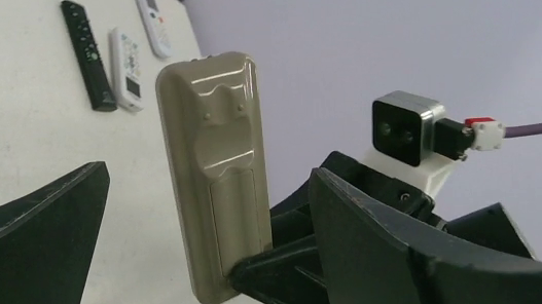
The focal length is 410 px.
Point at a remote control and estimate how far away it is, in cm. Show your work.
Location: (88, 55)
Opposite edges: (69, 1), (105, 111)
Size in pixels = √((105 - 69)² + (111 - 1)²) = 116 px
Physical size ≈ 15.0 cm
Depth = focal length × physical size / size in pixels = 410 × 15.0 / 116 = 53.0 cm
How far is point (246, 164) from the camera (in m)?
0.193
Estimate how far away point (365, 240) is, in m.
0.091
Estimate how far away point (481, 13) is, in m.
0.739
